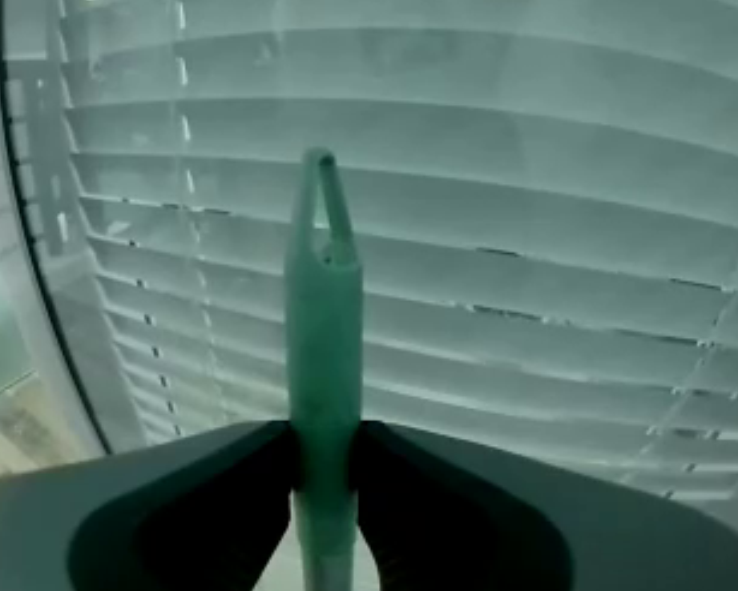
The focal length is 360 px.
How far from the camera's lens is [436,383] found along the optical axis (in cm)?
15.3

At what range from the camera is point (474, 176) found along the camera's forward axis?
11.3 centimetres

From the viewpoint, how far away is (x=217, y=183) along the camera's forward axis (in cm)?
13.5

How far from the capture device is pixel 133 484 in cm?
6.1

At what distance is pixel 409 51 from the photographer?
0.099 metres

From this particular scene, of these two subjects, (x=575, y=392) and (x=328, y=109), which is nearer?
(x=328, y=109)

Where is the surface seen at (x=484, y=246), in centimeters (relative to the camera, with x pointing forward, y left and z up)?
(12.3, -4.0, 1.7)

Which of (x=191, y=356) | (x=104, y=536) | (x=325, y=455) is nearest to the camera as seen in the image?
(x=104, y=536)

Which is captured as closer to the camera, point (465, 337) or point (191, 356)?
point (465, 337)

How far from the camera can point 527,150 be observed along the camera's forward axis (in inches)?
4.18

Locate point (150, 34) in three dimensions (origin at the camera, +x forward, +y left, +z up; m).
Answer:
(0.109, 0.088, 0.105)

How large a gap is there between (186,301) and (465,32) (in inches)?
6.57

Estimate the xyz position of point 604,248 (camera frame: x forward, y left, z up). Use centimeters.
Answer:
(11.5, -8.1, 1.4)

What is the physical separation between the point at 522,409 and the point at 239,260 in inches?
5.40

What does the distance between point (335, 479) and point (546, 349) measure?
0.090 meters

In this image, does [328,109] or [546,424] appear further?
[546,424]

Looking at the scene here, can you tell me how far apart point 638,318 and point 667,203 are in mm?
43

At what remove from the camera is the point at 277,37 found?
0.104 m

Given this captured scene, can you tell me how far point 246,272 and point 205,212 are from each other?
3.2cm

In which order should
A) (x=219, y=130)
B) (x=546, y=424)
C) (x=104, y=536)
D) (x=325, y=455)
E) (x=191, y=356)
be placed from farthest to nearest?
(x=191, y=356), (x=546, y=424), (x=219, y=130), (x=325, y=455), (x=104, y=536)

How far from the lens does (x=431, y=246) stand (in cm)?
12.7

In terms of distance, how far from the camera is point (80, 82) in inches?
4.83

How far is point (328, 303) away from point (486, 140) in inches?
2.84
